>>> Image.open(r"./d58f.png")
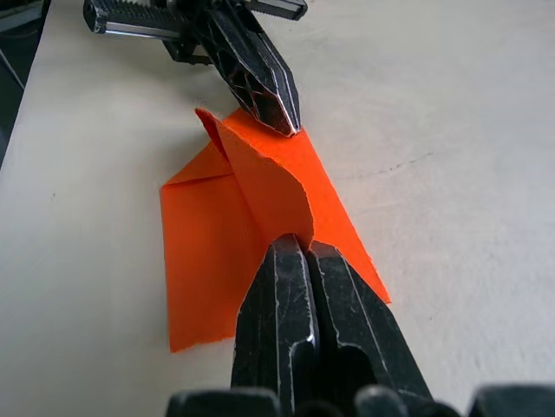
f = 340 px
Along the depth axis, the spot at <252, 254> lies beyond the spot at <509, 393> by 9.3 centimeters.
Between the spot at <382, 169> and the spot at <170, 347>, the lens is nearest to the spot at <170, 347>.
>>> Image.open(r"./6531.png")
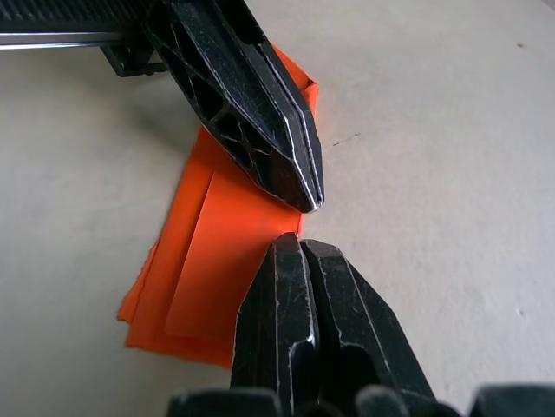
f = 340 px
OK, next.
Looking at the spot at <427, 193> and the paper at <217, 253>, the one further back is the spot at <427, 193>.
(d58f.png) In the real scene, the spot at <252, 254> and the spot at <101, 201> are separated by 7.4 centimeters, point to point.
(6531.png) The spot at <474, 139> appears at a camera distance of 13.9 centimeters.
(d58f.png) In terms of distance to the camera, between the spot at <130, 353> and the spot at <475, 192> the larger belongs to the spot at <475, 192>.
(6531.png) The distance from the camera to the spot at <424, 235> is 11.3 centimeters.
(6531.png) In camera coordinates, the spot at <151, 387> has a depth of 8.3 centimeters.
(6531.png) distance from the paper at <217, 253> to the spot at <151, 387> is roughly 3.8 centimeters
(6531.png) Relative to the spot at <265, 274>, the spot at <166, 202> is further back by 3.5 centimeters.
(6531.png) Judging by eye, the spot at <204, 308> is 9.3 centimeters from the camera.
